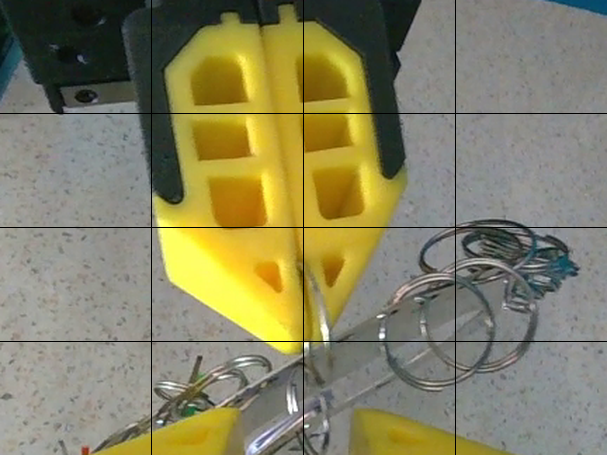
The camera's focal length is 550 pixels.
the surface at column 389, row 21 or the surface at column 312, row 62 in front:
the surface at column 312, row 62
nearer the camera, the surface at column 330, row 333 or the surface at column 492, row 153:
the surface at column 330, row 333
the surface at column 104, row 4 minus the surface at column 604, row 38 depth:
-508 millimetres
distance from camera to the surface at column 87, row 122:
382 millimetres
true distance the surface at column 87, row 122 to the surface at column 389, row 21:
291 millimetres
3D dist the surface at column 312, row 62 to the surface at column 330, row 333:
54 millimetres
